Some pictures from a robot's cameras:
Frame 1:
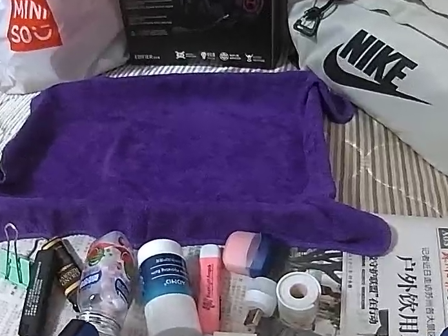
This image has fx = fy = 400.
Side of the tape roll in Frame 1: right.
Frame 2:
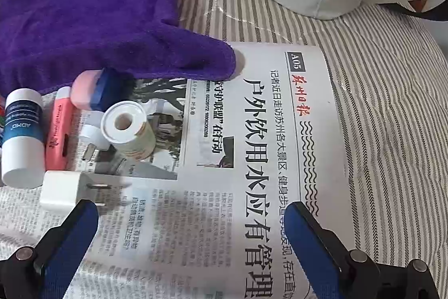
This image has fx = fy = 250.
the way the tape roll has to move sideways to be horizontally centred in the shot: right.
